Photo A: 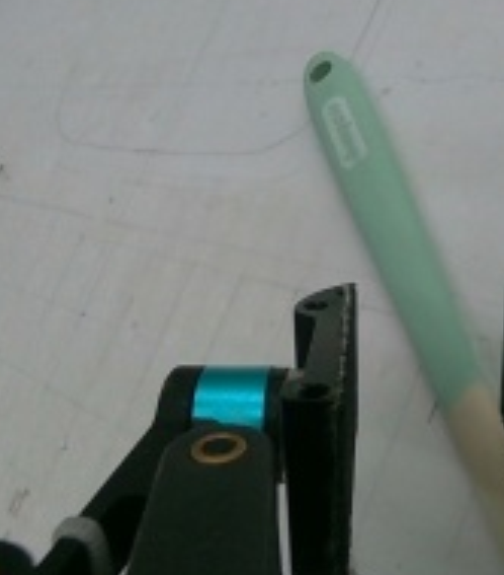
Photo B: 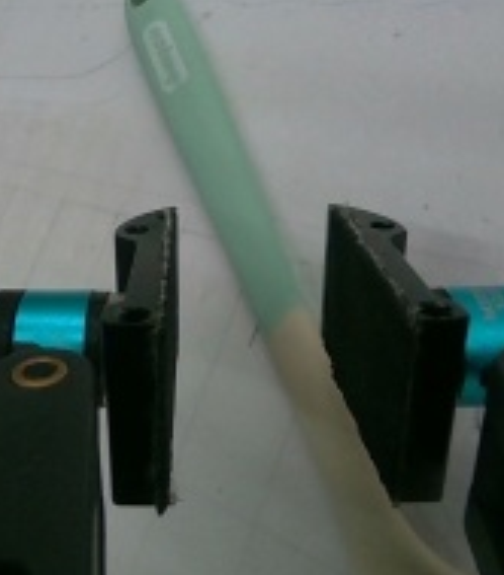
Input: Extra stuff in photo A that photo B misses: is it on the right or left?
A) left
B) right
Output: A) left
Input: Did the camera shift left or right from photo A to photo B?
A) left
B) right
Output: B) right
